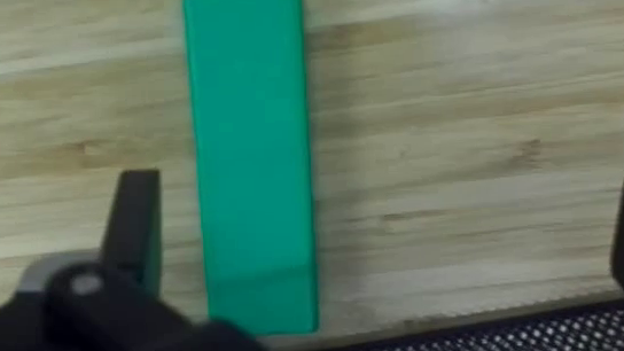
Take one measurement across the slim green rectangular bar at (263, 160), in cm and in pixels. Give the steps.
True span ≈ 2.8 cm
Edges: (197, 164), (310, 158)
Apparent span = √((310 − 197)² + (164 − 158)²) = 113 px
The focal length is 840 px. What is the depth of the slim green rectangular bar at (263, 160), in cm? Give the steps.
Depth = focal length × true span / apparent span = 840 × 2.8 / 113 = 20.8 cm
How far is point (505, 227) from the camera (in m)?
0.223
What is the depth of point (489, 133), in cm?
21.8
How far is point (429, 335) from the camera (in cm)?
22.9
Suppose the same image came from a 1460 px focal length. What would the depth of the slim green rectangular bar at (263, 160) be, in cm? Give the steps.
Depth = focal length × true span / apparent span = 1460 × 2.8 / 113 = 36.2 cm
